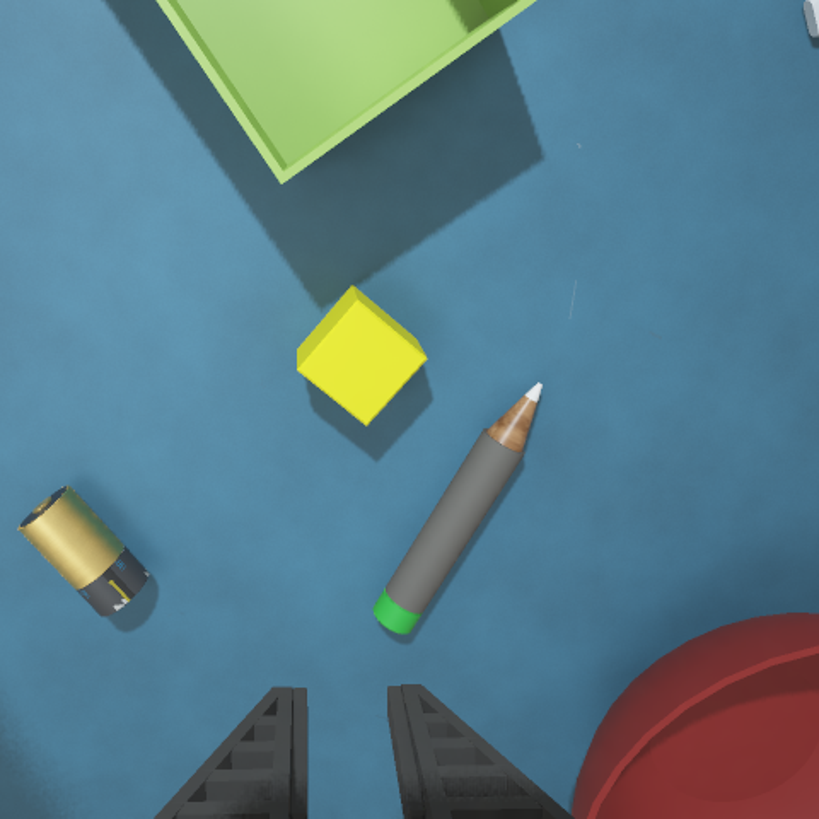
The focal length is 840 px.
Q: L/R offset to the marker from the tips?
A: Right: 0.053 metres
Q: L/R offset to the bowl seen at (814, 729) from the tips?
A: Right: 0.226 metres
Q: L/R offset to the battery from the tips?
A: Left: 0.094 metres
